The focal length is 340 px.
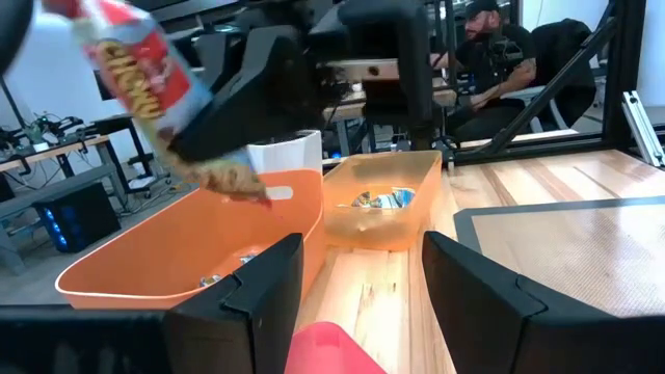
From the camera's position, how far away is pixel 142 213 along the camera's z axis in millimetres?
3251

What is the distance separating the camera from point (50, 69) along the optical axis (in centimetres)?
365.3

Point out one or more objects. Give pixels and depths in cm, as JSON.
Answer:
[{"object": "table", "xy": [540, 179], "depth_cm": 57.4}]

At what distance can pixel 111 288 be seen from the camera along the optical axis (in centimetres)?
33.7

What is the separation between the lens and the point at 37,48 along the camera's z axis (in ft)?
11.707

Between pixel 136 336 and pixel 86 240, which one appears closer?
pixel 136 336

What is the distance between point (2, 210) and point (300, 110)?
3448 millimetres

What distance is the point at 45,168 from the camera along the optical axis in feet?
10.530

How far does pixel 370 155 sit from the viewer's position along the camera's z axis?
70.0 centimetres

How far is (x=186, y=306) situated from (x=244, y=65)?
0.139 m

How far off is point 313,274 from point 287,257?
0.328 meters

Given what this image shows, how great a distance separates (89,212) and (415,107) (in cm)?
345.6

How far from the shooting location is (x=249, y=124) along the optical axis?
0.171 meters

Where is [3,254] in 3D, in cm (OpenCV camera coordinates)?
(-255.9, 49.1, 257.4)

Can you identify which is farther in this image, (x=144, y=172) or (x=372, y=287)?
(x=144, y=172)

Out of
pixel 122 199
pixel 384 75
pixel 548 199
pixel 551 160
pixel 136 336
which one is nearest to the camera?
pixel 136 336

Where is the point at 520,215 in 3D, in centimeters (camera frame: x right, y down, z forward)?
(26.2, 3.6, 47.5)

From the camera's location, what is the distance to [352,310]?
1.158 ft
